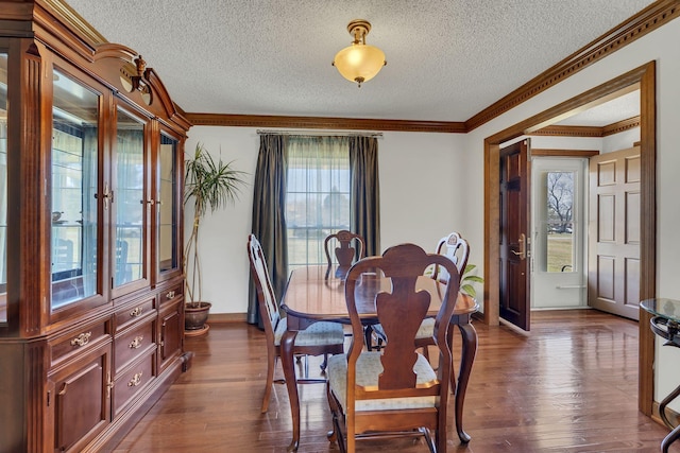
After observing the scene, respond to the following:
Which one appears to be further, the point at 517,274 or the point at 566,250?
the point at 566,250

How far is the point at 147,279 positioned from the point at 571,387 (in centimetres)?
320

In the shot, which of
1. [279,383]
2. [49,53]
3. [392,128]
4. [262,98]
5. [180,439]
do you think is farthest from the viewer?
[392,128]

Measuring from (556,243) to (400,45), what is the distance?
376 centimetres

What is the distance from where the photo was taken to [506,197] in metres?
3.91

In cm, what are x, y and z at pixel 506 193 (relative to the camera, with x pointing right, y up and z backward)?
(202, 40, -391)

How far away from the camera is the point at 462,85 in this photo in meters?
3.15

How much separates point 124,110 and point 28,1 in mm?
710

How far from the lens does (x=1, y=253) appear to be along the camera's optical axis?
1366 mm

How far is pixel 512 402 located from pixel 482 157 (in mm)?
2834

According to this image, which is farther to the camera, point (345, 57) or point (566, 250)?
point (566, 250)

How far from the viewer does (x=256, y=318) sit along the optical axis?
3.90 m

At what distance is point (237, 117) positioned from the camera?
13.1ft

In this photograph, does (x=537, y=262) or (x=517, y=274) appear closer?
(x=517, y=274)

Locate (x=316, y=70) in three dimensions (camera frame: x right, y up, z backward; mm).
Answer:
(-210, 1369, -2824)

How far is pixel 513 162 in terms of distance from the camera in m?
3.75

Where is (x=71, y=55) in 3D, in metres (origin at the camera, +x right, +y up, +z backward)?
(-1.22, 0.78, -1.47)

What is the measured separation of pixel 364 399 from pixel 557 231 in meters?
4.39

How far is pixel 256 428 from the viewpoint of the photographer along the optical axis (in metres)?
1.97

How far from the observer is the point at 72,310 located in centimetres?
150

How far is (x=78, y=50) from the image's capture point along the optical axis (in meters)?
1.50

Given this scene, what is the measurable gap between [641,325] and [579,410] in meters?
0.70

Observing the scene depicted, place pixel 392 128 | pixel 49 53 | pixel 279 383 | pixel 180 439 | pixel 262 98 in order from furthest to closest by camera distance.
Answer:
pixel 392 128, pixel 262 98, pixel 279 383, pixel 180 439, pixel 49 53
